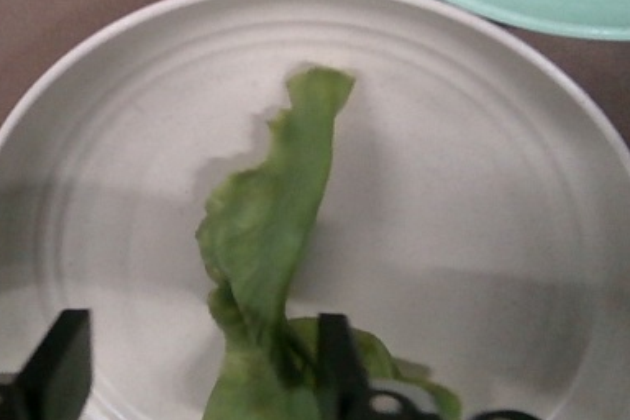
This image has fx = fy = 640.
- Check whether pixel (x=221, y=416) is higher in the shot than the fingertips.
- no
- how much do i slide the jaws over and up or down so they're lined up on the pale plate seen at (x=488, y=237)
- right by 8.1 centimeters and up by 2.7 centimeters
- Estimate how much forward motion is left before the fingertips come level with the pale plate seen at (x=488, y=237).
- roughly 2.1 centimeters
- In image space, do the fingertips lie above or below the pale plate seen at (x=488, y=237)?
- below
